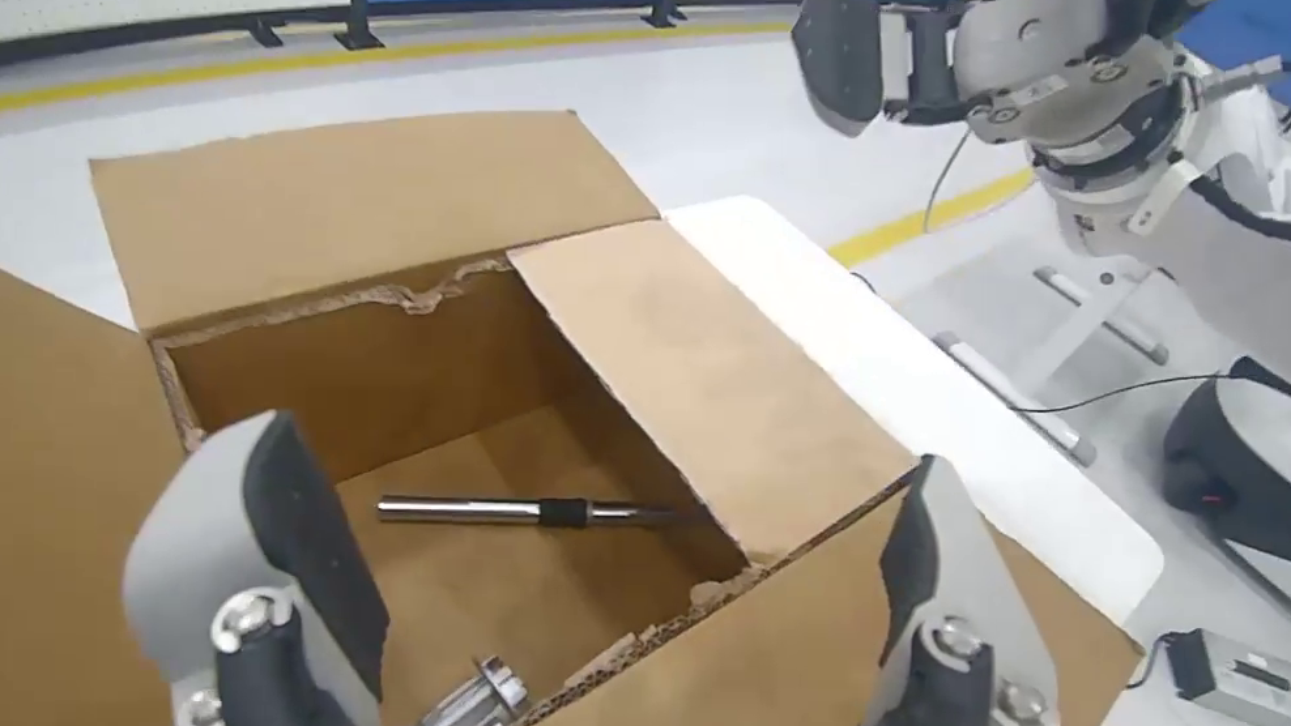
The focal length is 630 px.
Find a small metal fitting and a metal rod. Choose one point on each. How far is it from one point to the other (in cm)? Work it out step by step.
Small metal fitting: pixel (467, 713), depth: about 32.0 cm
Metal rod: pixel (506, 509), depth: about 43.0 cm
Gap across the image: about 9.2 cm
Depth gap = 43.0 - 32.0 = 11.0 cm
Distance = sqrt(gap across the image^2 + depth gap^2) = sqrt(9.2^2 + 11.0^2) = 14.3 cm
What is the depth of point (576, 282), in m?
0.362
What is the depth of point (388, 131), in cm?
40.8
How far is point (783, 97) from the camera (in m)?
2.646
